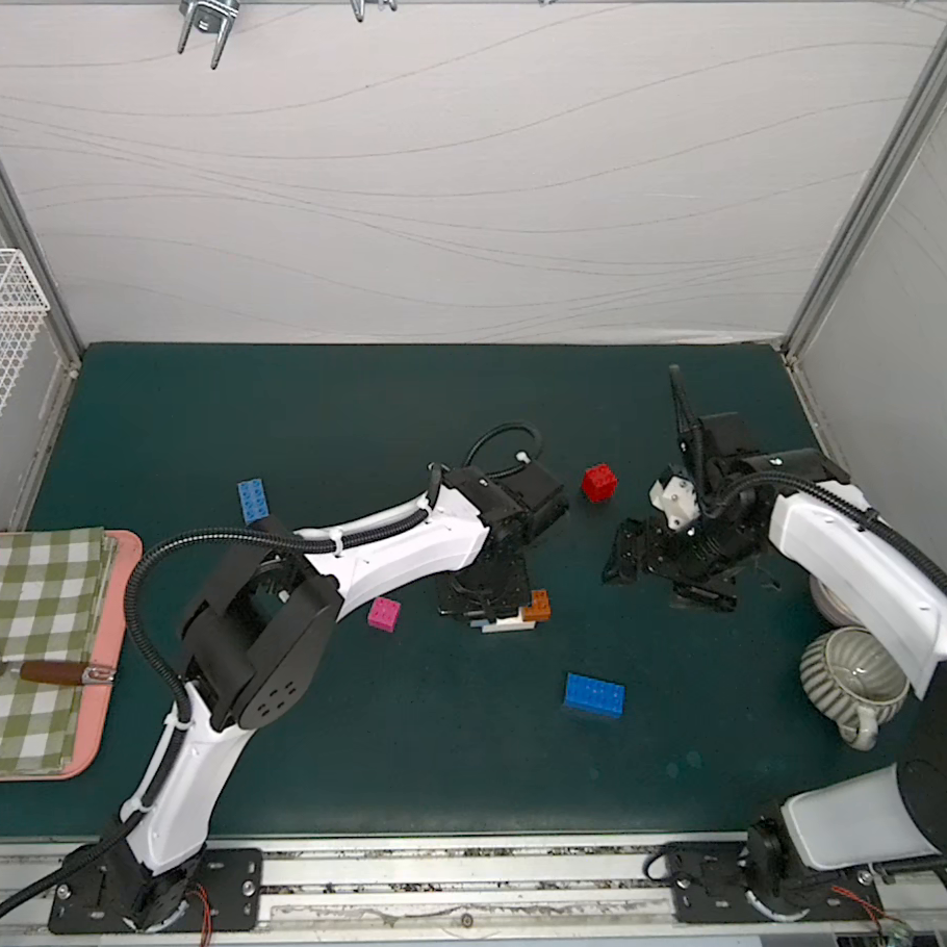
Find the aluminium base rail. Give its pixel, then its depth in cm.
(471, 885), 76.3 cm
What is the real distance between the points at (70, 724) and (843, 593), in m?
0.78
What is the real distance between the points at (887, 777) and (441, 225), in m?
0.84
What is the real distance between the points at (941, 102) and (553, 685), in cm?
85.1
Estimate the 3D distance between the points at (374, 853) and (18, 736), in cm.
41.1
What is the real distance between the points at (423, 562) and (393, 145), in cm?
61.5
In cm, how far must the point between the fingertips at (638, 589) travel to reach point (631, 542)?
9.7
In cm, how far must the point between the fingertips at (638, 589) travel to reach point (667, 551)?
10.4
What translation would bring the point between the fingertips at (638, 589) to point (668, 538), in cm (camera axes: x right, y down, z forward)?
0.7, -7.0, -7.8
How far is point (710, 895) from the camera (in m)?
0.74
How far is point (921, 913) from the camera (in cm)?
75.5
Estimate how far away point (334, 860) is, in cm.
77.8
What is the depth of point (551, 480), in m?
0.76
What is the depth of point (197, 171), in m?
1.03
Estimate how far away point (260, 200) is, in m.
1.07
